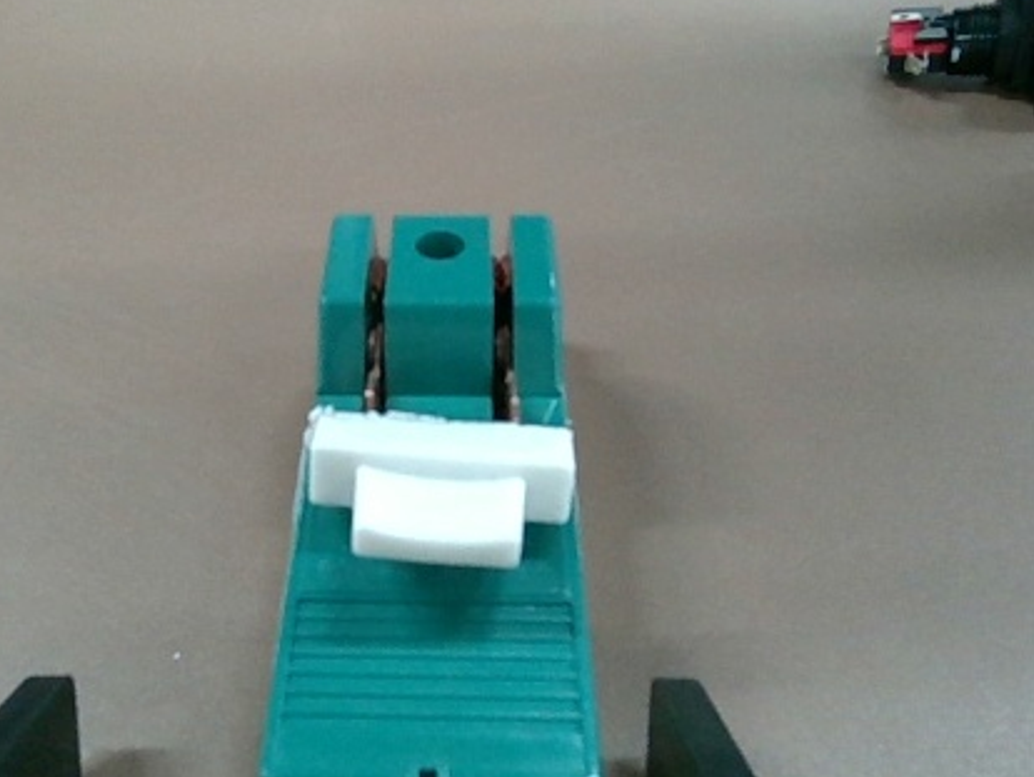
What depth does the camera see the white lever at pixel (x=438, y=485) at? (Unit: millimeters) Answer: The white lever at pixel (x=438, y=485) sits about 138 millimeters away.
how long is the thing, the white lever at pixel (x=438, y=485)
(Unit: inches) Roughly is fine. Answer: About 1 inch.
